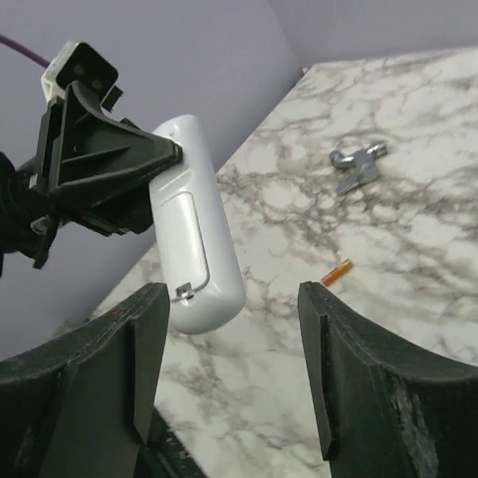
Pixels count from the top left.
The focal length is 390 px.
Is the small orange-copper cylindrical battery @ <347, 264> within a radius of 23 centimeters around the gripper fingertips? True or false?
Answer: false
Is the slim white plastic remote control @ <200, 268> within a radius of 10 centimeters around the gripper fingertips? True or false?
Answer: true
